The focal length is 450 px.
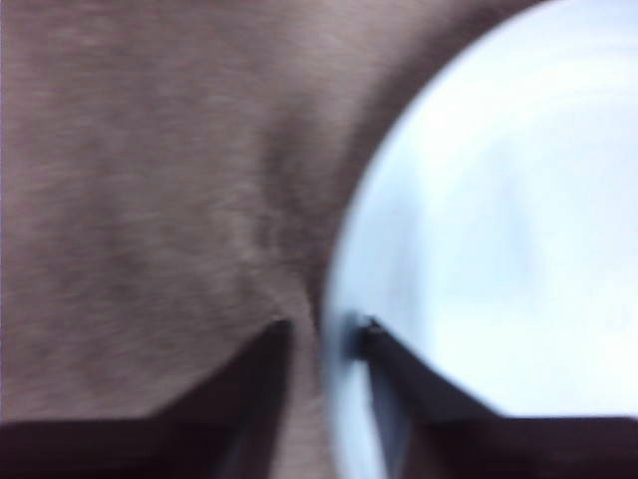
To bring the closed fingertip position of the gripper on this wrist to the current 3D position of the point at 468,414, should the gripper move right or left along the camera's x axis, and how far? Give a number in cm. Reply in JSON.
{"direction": "right", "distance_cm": 2.4}

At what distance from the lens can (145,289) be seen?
0.440 feet

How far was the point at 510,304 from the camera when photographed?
15.2 cm

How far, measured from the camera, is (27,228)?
0.128 metres

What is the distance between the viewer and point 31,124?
0.419ft

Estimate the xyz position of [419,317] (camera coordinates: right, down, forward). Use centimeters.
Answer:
(2.9, 2.4, 14.1)

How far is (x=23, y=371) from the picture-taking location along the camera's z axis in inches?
5.01

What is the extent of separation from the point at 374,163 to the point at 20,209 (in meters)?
0.105

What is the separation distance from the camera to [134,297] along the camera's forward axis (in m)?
0.134

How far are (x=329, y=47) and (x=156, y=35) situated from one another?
5.3cm

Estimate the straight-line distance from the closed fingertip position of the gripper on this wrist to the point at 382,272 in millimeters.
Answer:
24

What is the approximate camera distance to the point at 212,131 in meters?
0.138

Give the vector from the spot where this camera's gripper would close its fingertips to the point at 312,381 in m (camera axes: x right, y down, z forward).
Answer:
(-0.004, 0.018, 0.012)

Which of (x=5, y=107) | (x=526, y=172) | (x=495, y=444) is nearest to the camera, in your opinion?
(x=495, y=444)

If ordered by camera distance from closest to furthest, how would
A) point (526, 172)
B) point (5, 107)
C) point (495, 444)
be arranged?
point (495, 444), point (5, 107), point (526, 172)

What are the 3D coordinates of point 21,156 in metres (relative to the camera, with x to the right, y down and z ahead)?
(-0.085, -0.024, 0.127)

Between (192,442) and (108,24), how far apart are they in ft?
0.404

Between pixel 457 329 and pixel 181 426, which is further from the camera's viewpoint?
pixel 457 329

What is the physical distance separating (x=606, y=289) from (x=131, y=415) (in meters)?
0.161

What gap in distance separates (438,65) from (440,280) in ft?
0.238

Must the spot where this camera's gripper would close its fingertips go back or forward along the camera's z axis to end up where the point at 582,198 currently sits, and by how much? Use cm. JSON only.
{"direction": "forward", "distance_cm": 2.5}

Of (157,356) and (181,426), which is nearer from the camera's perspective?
(181,426)

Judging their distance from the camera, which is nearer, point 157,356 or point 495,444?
point 495,444

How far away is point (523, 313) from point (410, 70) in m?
0.091

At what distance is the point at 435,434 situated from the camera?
72 millimetres

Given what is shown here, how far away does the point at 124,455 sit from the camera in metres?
0.053

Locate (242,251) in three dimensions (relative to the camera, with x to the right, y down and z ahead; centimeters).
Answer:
(-2.6, 0.4, 14.0)
